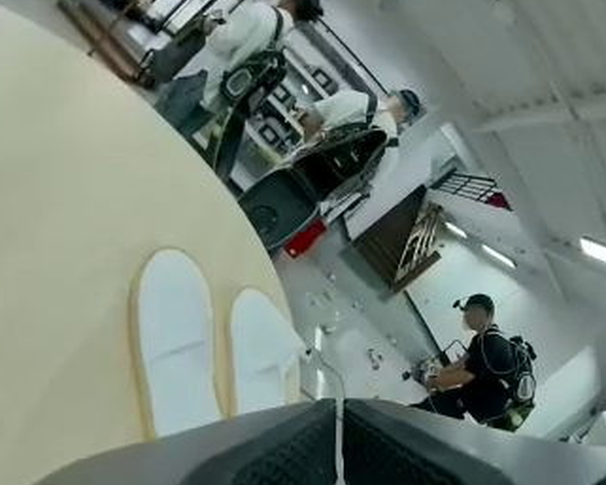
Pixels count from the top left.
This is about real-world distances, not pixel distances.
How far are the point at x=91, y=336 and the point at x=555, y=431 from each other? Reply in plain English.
It comes to 626.1 cm.
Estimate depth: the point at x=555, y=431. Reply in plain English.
Its depth is about 319.2 cm.
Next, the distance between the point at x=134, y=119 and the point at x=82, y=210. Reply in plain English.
Straight line: 36.9 cm.
